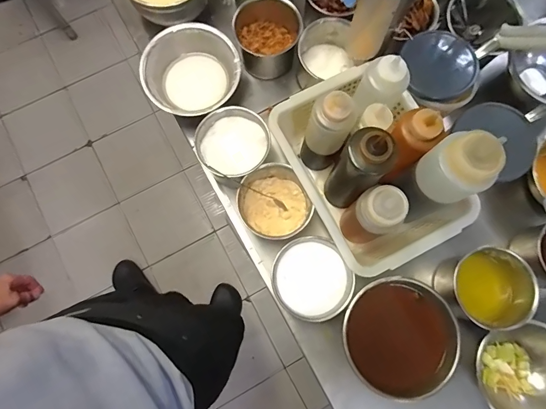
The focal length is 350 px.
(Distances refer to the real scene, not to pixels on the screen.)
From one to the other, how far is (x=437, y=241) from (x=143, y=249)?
129.3 centimetres

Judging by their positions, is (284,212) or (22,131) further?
(22,131)

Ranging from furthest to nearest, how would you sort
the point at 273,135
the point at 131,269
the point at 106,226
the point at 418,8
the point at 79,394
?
1. the point at 106,226
2. the point at 131,269
3. the point at 418,8
4. the point at 273,135
5. the point at 79,394

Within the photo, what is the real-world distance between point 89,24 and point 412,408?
197.2cm

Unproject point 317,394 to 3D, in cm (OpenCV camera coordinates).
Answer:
(16.9, 71.7, 132.9)

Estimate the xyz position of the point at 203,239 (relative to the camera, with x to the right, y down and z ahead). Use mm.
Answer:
(-293, 147, 1476)

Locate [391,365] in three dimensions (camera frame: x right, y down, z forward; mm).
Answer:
(185, 252, 551)

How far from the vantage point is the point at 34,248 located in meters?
1.468

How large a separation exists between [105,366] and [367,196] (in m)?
0.381

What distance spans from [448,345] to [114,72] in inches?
67.20

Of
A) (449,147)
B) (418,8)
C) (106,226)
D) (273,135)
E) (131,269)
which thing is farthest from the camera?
(106,226)

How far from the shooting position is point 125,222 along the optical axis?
152.9 centimetres

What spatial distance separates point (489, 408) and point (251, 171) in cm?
53.4

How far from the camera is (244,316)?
4.633 feet

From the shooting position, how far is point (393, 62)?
0.477m

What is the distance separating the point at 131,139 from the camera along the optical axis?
1546mm

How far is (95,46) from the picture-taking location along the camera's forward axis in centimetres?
166.4

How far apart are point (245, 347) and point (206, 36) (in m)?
1.134

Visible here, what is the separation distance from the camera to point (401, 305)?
23.23 inches

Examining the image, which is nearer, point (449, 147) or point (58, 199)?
point (449, 147)

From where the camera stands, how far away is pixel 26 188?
155.3cm

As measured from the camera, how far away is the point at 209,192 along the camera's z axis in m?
1.525
